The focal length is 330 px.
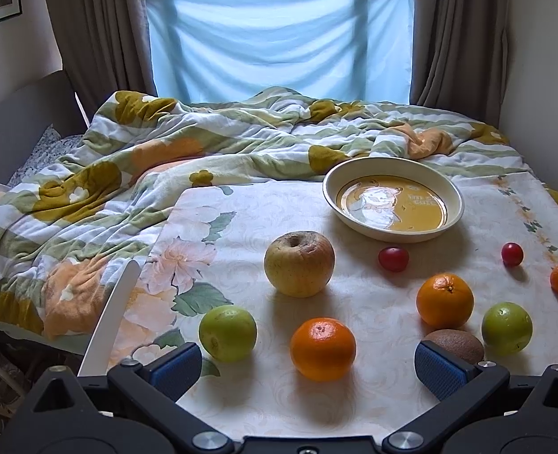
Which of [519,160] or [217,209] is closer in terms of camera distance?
[217,209]

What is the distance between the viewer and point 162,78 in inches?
59.82

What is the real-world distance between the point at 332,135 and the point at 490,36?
0.944 metres

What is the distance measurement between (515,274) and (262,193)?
37.4 cm

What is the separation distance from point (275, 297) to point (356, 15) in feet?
4.905

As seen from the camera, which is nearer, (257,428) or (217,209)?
(257,428)

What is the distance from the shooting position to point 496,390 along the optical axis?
68 millimetres

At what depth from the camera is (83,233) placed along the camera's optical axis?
2.576ft

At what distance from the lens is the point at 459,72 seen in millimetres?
1261

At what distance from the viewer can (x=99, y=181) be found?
92.9 cm

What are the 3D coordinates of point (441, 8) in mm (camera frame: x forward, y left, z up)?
(1080, -661, 978)

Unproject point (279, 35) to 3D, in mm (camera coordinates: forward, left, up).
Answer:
(1401, 19, 921)

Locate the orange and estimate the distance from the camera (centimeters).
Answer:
(323,349), 24.8 centimeters

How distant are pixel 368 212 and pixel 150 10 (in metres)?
1.580

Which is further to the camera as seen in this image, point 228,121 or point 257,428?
point 228,121

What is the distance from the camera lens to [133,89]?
1403mm

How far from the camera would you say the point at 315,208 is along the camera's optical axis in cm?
46.2

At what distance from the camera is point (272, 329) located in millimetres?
313
